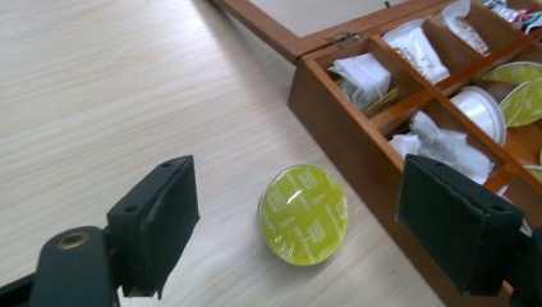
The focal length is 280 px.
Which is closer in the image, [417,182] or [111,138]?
[417,182]

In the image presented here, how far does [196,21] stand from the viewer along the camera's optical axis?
26.3 cm

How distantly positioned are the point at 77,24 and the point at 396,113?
27.1cm

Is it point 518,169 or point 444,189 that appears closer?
point 444,189

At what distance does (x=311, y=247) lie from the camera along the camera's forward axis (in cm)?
14.9

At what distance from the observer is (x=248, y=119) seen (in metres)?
0.215

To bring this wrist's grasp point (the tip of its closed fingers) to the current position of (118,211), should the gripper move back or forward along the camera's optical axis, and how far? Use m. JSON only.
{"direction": "back", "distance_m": 0.049}

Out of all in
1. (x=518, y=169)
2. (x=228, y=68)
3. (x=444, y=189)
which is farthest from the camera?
(x=228, y=68)

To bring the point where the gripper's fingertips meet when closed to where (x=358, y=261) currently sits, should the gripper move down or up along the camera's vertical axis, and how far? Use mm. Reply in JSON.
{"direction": "down", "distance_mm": 60}

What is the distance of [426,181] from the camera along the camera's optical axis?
82 millimetres

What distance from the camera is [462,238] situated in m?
0.069

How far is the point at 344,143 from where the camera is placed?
0.597ft

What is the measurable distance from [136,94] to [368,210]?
0.193 meters

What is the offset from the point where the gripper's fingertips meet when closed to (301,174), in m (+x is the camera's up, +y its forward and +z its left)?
(-0.004, 0.042, -0.007)

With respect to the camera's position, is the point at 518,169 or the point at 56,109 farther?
the point at 56,109

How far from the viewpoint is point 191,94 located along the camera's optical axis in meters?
0.220

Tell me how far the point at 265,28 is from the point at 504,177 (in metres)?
0.181

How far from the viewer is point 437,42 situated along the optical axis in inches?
8.86

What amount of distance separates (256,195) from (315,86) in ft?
0.268

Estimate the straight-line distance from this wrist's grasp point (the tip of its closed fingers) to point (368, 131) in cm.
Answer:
6.8

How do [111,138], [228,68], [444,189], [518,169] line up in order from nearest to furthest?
[444,189] → [518,169] → [111,138] → [228,68]

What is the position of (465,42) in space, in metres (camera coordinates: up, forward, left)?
(0.087, 0.215, -0.152)

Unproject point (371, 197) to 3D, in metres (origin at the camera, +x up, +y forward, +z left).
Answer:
(-0.029, 0.182, -0.066)

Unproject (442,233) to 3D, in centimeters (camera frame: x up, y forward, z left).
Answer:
(-2.2, 7.5, -4.7)

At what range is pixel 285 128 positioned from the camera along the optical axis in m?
0.216

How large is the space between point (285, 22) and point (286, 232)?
0.696 ft

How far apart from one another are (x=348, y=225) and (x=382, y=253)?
0.027 metres
